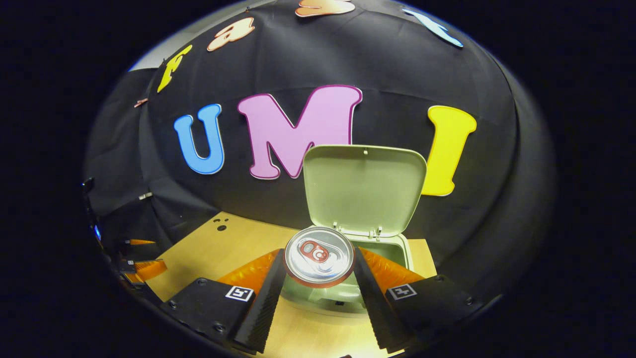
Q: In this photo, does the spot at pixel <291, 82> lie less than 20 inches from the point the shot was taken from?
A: yes
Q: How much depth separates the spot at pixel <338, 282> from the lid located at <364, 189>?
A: 5.4 inches
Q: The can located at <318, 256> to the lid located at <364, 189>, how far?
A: 6.2 inches
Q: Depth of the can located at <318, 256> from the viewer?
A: 4.8 inches
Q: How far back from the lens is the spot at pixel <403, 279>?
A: 3.1 inches
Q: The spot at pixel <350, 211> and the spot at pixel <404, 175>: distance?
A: 4.8 inches
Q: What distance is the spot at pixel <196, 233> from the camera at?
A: 24.4 inches
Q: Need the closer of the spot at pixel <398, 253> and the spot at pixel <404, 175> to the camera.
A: the spot at pixel <404, 175>
